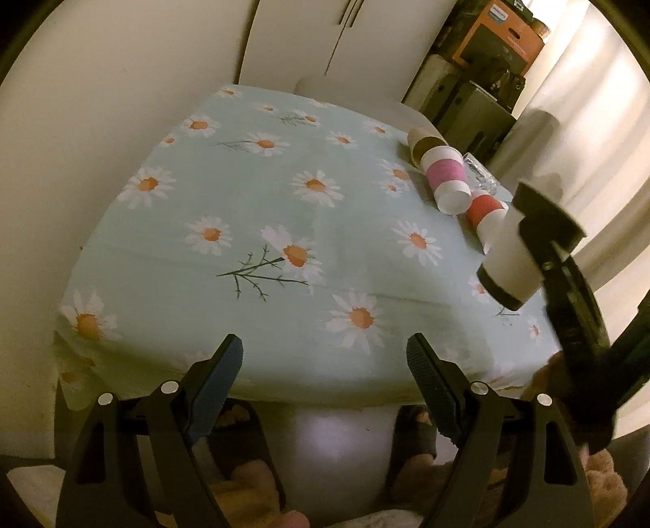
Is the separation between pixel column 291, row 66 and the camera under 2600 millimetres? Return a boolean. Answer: True
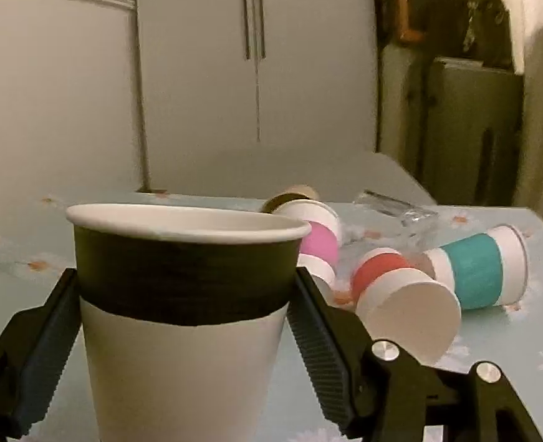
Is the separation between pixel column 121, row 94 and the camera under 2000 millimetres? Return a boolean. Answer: True
